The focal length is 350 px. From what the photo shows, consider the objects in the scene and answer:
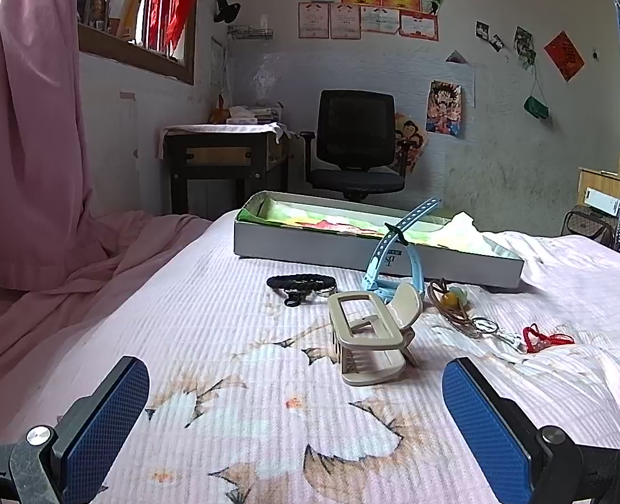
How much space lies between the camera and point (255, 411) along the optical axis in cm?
16.5

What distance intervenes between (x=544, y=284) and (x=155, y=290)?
0.527 metres

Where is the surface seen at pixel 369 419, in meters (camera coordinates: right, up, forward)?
(0.030, -0.082, 0.159)

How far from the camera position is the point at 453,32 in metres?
1.978

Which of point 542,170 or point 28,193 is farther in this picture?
point 542,170

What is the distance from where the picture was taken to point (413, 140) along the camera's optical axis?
88.21 inches

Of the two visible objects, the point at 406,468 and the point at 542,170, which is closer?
the point at 406,468

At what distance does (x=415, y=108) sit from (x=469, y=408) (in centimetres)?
241.2

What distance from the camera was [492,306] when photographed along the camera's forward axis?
33.8 centimetres

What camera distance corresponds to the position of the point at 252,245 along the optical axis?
1.204 ft

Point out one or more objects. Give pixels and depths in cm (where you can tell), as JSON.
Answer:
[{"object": "red string bracelet", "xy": [545, 338]}, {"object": "black office chair", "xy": [354, 147], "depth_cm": 200.8}, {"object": "pink curtain", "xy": [15, 118], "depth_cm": 39.5}, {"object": "desk", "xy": [222, 164], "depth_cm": 118.5}, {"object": "light blue watch", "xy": [394, 256]}, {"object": "black bracelet", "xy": [302, 285]}]

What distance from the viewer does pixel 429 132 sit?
221.8cm

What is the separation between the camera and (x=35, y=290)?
1.512 ft

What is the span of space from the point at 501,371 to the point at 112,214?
0.941 metres

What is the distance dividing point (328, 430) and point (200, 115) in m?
1.667

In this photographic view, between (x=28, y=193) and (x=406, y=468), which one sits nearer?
(x=406, y=468)

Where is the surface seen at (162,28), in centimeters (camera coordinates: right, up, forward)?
(-59.0, 91.8, 114.4)

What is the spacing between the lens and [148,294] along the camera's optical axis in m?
0.297
